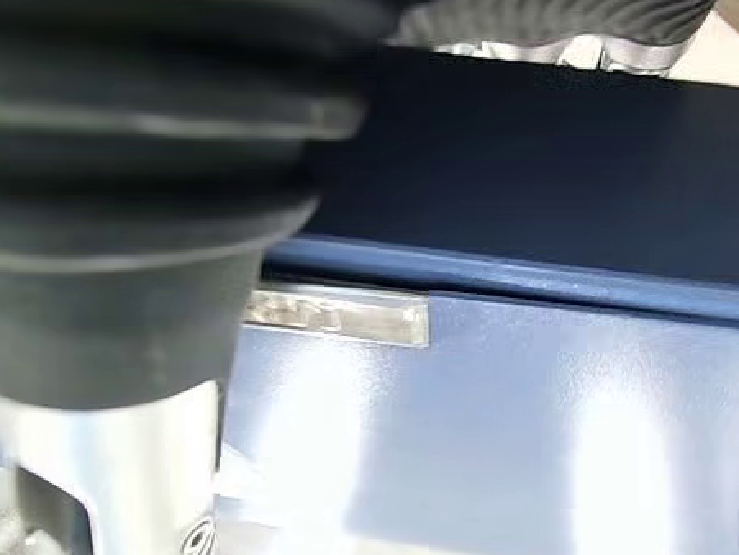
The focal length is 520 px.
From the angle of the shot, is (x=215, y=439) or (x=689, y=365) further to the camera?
(x=689, y=365)

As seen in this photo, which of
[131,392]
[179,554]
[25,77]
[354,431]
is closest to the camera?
[25,77]

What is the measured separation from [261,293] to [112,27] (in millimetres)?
43

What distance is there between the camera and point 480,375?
121 mm

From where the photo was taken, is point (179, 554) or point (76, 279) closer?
point (76, 279)

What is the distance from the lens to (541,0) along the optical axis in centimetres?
8.8

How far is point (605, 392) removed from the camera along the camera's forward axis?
11.3 centimetres

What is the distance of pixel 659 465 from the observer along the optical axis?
0.13 meters

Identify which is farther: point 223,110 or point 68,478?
point 68,478

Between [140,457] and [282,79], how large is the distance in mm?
57

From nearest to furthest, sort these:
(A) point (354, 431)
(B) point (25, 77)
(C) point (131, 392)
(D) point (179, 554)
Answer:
(B) point (25, 77) → (C) point (131, 392) → (D) point (179, 554) → (A) point (354, 431)

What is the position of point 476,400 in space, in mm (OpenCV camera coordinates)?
(26, 30, 125)

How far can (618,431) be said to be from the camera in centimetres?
12.3

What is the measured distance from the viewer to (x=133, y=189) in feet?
0.19

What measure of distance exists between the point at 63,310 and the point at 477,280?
63mm

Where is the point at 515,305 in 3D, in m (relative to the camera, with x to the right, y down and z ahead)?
(0.027, 0.005, 0.093)

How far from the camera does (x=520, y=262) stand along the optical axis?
0.09 meters

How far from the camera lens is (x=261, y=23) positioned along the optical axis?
57mm

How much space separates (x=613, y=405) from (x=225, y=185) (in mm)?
100

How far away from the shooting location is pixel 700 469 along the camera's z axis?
0.410ft

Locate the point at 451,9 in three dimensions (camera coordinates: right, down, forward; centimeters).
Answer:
(1.6, -5.1, 10.1)

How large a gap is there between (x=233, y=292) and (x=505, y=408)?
76mm

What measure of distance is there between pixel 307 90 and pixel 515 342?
0.06 meters
